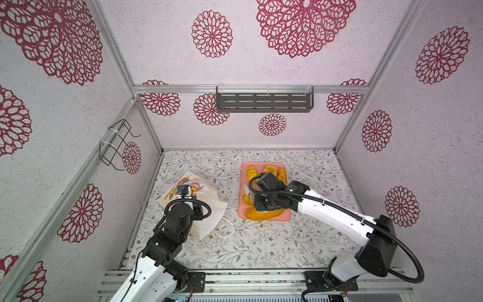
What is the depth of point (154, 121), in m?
1.114
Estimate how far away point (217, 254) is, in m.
0.833
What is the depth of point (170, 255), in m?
0.513
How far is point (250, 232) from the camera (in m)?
0.893
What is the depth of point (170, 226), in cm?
53.8
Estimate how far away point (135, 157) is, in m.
1.017
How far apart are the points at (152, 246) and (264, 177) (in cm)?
37.8
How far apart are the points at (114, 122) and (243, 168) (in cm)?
68.1
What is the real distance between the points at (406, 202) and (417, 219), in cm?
7.5
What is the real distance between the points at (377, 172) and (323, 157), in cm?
32.0
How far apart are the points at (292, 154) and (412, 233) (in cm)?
68.7
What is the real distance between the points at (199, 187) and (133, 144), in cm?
48.9
